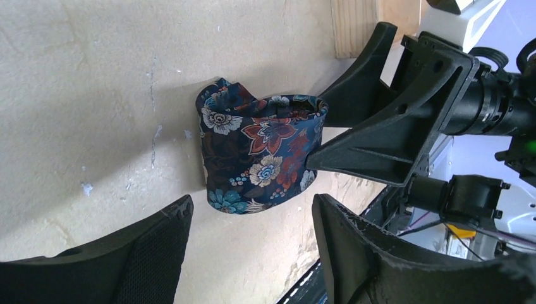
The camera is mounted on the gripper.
Measured across, the fabric comes to 72 mm.
